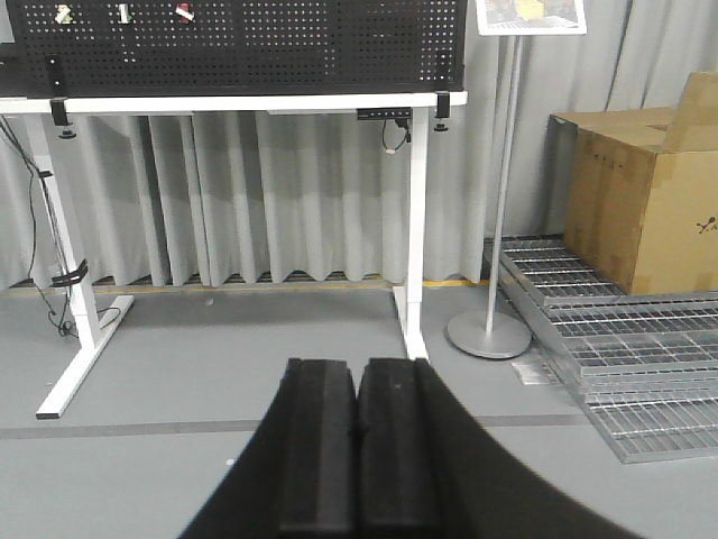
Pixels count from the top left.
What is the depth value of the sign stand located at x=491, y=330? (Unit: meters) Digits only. 1.86
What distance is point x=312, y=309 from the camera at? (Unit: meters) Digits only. 2.04
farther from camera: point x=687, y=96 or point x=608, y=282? point x=608, y=282
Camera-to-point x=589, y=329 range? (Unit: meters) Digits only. 1.66
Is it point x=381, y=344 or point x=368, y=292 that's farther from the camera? point x=368, y=292
